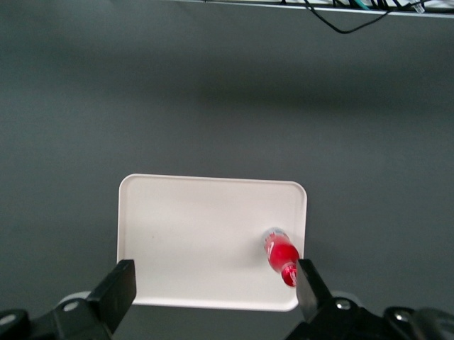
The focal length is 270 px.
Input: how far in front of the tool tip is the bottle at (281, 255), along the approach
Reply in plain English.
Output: Counting only the direction the gripper points, the bottle at (281, 255) is ahead of the jaw tips by 0.248 m.
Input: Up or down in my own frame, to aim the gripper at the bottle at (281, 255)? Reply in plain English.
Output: For pointing at the bottle at (281, 255), the required vertical shift in gripper coordinates is down.
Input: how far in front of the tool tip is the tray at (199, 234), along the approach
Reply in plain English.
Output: Counting only the direction the gripper points, the tray at (199, 234) is ahead of the jaw tips by 0.378 m.
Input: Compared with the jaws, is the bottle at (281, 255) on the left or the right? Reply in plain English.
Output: To grasp the bottle at (281, 255), the jaws have to slide right.
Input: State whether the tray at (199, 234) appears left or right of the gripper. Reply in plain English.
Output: With the gripper as reference, the tray at (199, 234) sits to the left.
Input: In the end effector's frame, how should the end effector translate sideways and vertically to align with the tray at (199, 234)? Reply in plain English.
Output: Aligning the claw with the tray at (199, 234) in the gripper's own frame takes 0.053 m left and 0.123 m down.
